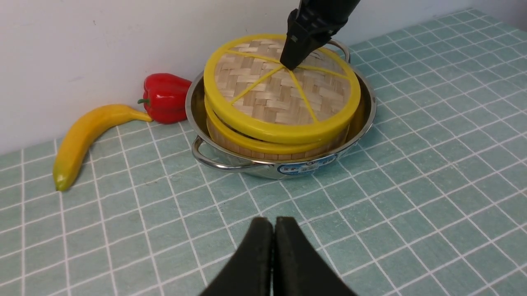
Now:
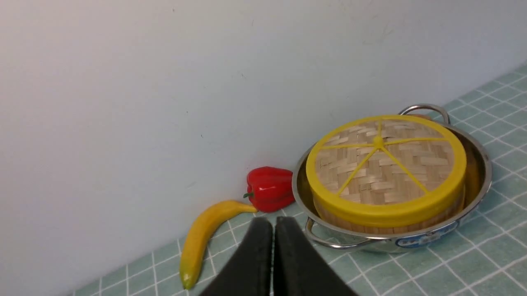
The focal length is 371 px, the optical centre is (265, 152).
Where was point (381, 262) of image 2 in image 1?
[267, 182]
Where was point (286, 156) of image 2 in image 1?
[189, 66]
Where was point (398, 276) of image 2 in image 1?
[280, 195]
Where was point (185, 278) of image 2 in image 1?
[59, 180]
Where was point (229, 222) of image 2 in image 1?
[117, 128]
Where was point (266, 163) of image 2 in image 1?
[167, 70]
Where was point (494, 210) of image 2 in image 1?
[374, 147]
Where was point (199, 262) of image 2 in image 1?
[77, 165]
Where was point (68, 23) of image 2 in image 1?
out of view
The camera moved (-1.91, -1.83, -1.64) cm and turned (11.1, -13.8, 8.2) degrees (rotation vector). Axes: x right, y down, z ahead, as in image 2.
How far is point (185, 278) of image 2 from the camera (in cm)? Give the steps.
In image 1: (59, 180)
Lens distortion: small
Corrected for the turn = (59, 180) rotated by (-11.1, 13.8, -8.2) degrees = (169, 270)
Disparity in x = 169 - 185 = -16 px
Pixels from centre = 169 - 265 = -96 px
Depth = (focal length · move right - pixels from centre · move ahead) / disparity = (371 · (-1.91) - (-96) · (-1.64)) / (-16) = (-708.61 - 157.44) / (-16) = -866.05 / (-16) = 54.1 cm
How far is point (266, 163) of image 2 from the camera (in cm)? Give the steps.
In image 1: (167, 70)
Lens distortion: small
Corrected for the turn = (167, 70) rotated by (-11.1, 13.8, -8.2) degrees = (255, 153)
Disparity in x = 255 - 266 = -11 px
Pixels from centre = 255 - 265 = -10 px
Depth = (focal length · move right - pixels from centre · move ahead) / disparity = (371 · (-1.91) - (-10) · (-1.64)) / (-11) = (-708.61 - 16.4) / (-11) = -725.01 / (-11) = 65.9 cm
